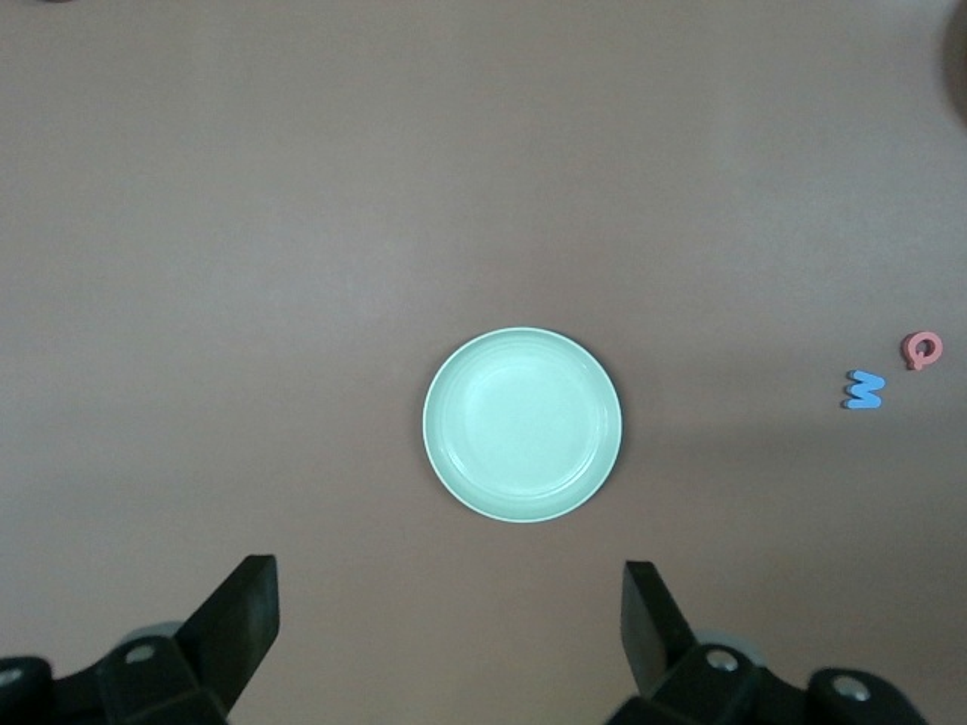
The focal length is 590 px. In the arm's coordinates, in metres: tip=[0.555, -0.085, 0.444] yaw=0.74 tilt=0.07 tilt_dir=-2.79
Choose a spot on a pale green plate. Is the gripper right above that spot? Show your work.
Pale green plate: pixel (522, 411)
Going straight down, the gripper lands at: (507, 402)
Error right in the image ≈ 0.015 m
Error up in the image ≈ -0.009 m
Image right, in the arm's axes = (cos(yaw), sin(yaw)) = (cos(0.74), sin(0.74)) = (0.738, 0.674)
Image up, in the arm's axes = (-sin(yaw), cos(yaw)) = (-0.674, 0.738)
Move = error right × image right + error up × image up = 0.015 × (0.738, 0.674) + (-0.009) × (-0.674, 0.738) = (0.017, 0.003) m
Target = tip + move = (0.555, -0.085) + (0.017, 0.003) = (0.572, -0.082) m
Distance to move = √(0.017² + 0.003²) = 0.017 m
Lined up (within 0.02 m)? 0.017 < 0.02, so yes
